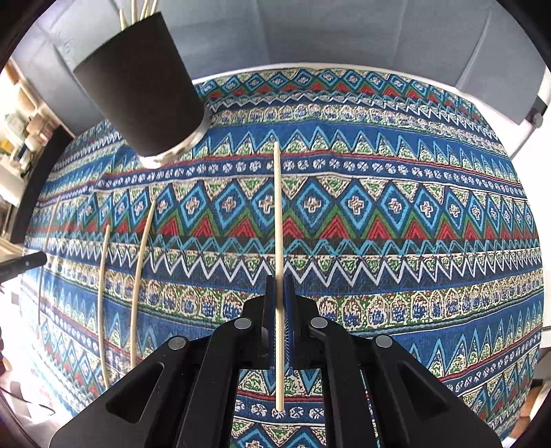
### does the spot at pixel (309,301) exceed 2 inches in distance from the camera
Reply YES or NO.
YES

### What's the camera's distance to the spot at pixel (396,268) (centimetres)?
approx. 14.2 centimetres

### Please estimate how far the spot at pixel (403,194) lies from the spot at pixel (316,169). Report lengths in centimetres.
approx. 8.5 centimetres

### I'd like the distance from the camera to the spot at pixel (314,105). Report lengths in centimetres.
approx. 21.8 centimetres

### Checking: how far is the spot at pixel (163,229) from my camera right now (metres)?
approx. 0.183 metres

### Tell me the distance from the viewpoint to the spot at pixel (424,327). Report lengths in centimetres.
approx. 12.2 centimetres

